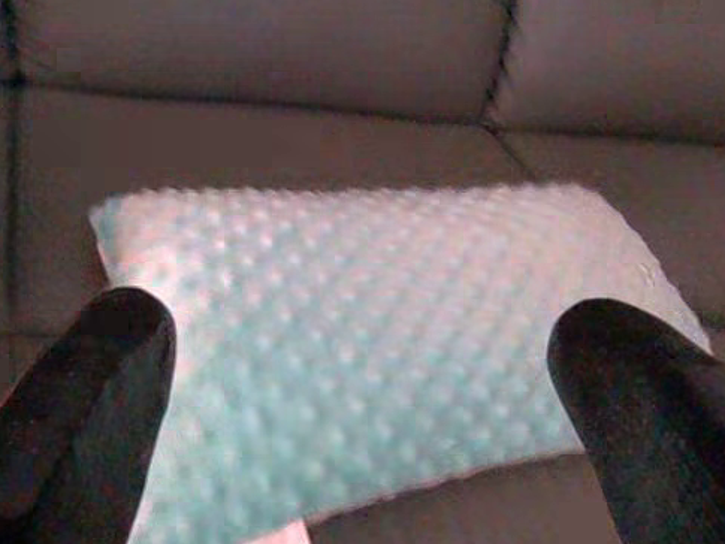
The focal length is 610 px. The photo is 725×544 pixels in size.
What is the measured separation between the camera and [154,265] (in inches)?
13.10

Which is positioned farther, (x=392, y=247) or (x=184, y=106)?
(x=184, y=106)

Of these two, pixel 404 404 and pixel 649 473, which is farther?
pixel 404 404

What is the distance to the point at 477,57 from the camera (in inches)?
27.98

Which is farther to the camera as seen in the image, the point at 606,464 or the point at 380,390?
the point at 380,390

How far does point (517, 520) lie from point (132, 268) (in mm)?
291

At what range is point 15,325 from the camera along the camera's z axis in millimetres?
384

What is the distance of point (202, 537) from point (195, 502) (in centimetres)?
1.7

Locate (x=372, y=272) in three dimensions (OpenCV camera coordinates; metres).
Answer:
(0.006, 0.001, 0.366)

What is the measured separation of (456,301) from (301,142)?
0.291 metres

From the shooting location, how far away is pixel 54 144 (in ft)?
1.650

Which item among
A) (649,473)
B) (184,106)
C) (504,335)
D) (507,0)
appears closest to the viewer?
(649,473)

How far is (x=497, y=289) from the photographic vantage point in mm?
392

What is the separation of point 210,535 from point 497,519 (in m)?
0.197

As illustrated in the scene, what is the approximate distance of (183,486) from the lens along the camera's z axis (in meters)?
0.274

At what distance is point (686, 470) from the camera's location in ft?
0.230

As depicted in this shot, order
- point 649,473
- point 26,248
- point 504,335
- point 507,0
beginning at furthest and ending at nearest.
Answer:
point 507,0, point 26,248, point 504,335, point 649,473

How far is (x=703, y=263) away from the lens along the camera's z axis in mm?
699

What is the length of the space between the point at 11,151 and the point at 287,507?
38.7cm

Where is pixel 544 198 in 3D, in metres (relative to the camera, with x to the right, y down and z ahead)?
(0.141, -0.057, 0.479)

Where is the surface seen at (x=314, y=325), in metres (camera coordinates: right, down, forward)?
(-0.026, 0.029, 0.326)

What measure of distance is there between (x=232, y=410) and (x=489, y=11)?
0.583 m

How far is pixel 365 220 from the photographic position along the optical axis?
401 millimetres
